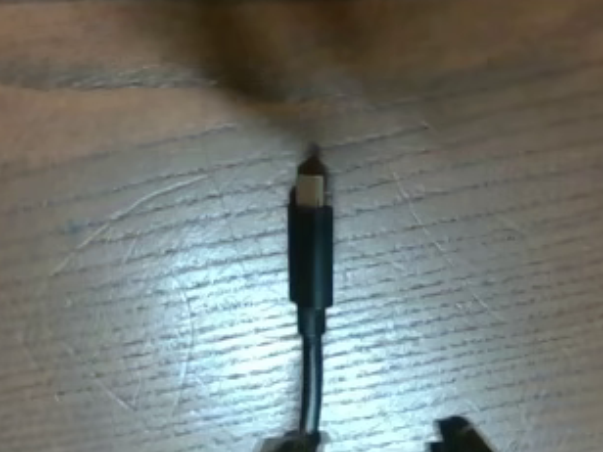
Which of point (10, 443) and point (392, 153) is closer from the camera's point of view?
point (392, 153)

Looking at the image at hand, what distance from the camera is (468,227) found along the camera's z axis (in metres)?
0.146

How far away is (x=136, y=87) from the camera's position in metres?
0.136

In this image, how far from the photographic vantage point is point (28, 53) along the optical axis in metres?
0.133

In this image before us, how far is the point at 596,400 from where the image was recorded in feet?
0.533

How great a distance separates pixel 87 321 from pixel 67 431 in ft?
0.107

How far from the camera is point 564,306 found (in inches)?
6.02

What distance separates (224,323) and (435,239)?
5.4cm

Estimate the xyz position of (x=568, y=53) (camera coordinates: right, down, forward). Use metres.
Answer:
(0.057, -0.037, 0.132)

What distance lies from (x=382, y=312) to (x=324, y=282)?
1.8 cm

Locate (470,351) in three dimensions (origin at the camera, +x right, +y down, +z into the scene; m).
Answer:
(0.043, 0.032, 0.157)

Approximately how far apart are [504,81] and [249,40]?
0.178ft

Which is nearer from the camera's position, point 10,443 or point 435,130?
point 435,130

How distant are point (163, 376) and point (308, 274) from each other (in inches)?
1.83

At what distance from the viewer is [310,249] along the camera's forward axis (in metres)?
0.143

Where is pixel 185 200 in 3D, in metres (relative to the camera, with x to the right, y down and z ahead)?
(-0.025, -0.006, 0.144)

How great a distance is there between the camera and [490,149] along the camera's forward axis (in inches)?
5.49

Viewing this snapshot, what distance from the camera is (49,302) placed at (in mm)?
152

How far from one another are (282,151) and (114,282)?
0.164ft

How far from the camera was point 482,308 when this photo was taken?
0.153 m
